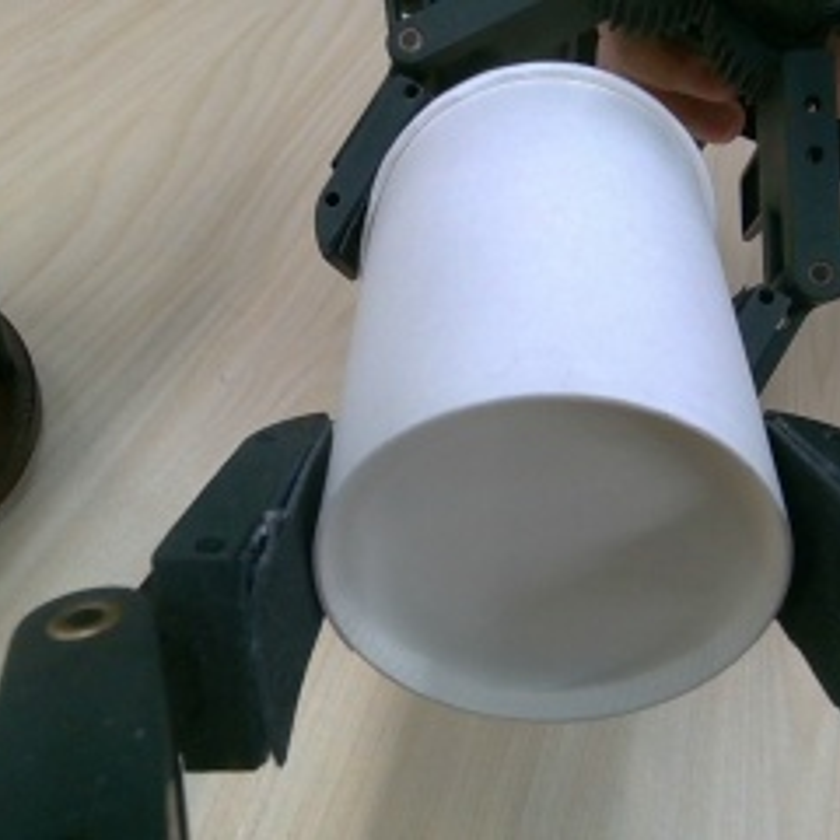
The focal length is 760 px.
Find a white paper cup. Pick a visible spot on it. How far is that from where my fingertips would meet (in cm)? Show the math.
Where the fingertips would meet: at (538, 470), depth ~ 11.4 cm
White paper cup: at (551, 558), depth ~ 8.4 cm
Forward = object depth - fingertip depth = 8.4 - 11.4 = -3.0 cm
Right of the fingertips ~ -0.1 cm
Down from the fingertips ~ 0.8 cm
Distance = sqrt(forward**2 + right**2 + down**2) = sqrt((-3.0)**2 + (-0.1)**2 + 0.8**2) = 3.1 cm
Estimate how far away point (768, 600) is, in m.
0.084
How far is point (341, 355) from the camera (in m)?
0.266
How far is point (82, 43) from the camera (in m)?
0.329
